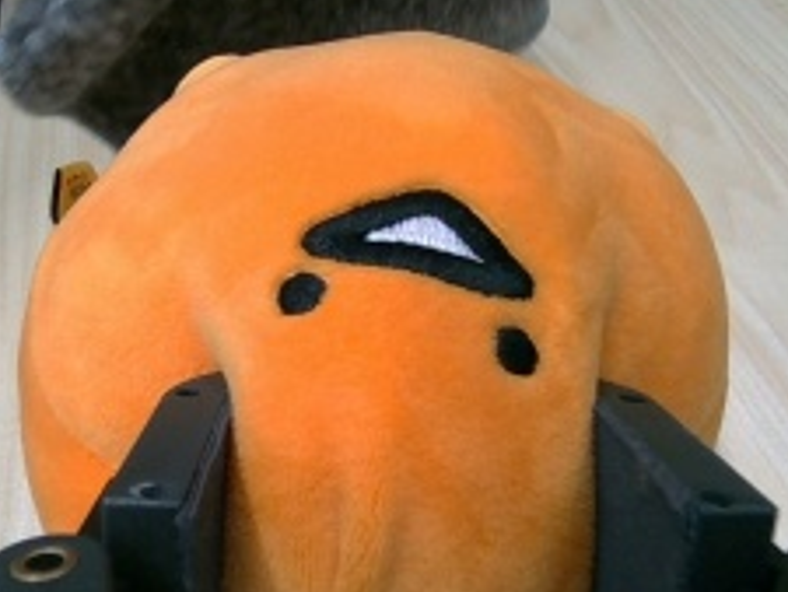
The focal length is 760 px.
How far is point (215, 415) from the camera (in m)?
0.081
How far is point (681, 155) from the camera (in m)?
0.256
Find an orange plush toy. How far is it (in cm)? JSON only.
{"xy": [383, 232], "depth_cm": 8.6}
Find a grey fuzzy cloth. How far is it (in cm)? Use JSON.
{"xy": [120, 15], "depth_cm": 20.0}
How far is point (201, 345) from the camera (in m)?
0.090
